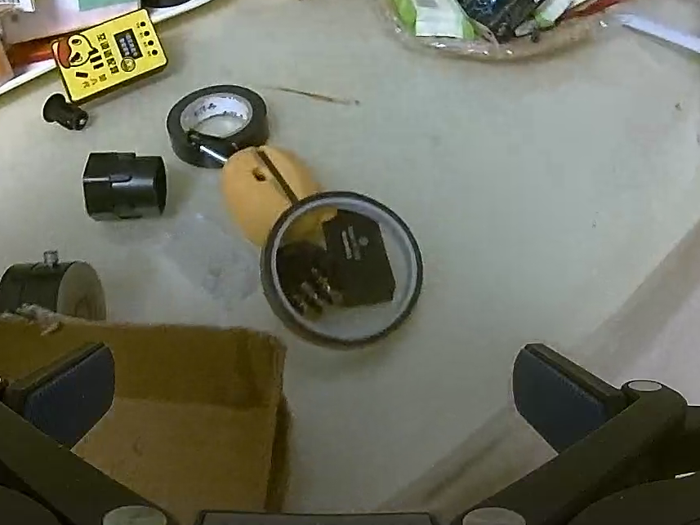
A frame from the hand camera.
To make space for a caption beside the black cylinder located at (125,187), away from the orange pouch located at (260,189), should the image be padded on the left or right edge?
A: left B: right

A

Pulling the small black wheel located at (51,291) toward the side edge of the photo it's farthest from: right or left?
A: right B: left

A

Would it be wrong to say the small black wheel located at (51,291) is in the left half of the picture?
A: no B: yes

A

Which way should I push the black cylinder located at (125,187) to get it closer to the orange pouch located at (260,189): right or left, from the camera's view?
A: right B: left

A

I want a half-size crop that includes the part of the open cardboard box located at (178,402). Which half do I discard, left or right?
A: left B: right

B

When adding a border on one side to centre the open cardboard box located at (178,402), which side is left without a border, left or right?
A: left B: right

B

